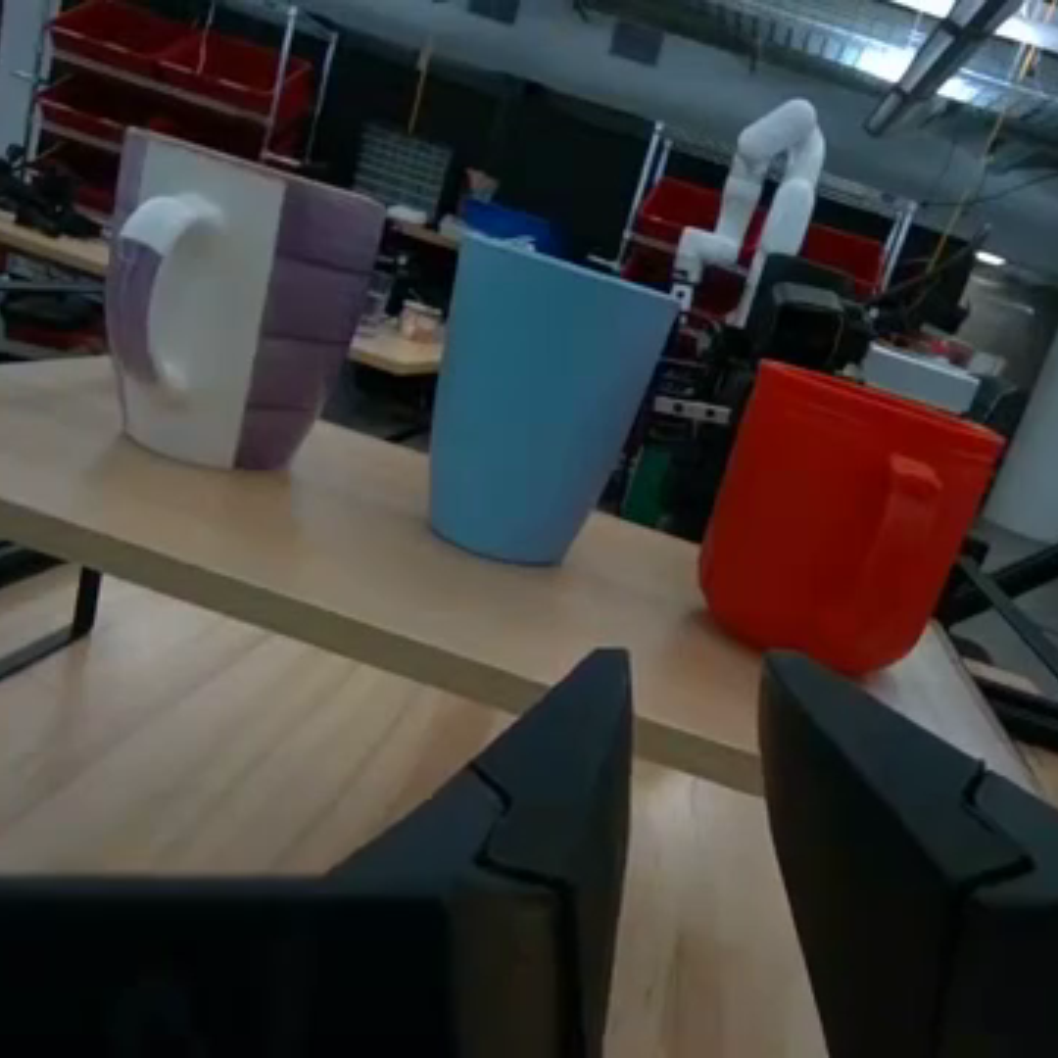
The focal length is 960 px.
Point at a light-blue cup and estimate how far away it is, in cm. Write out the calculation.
Location: (556, 327)
Edges: (482, 554), (573, 266)
Span in pixels = sqrt((573 - 482)^2 + (554 - 266)^2) = 302 px
Physical span: about 10.3 cm
Distance = focal length * physical span / span in pixels = 960 * 10.3 / 302 = 32.7 cm
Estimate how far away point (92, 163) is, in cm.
453.1
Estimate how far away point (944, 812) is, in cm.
6.7
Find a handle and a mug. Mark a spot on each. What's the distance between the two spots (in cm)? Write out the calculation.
Handle: pixel (171, 218), depth: about 28.1 cm
Mug: pixel (245, 245), depth: about 29.9 cm
Offset in the image plane: about 1.5 cm
Depth offset = 29.9 - 28.1 = 1.8 cm
Total distance = sqrt(offset in the image plane^2 + depth offset^2) = sqrt(1.5^2 + 1.8^2) = 2.3 cm
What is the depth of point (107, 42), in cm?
440.0
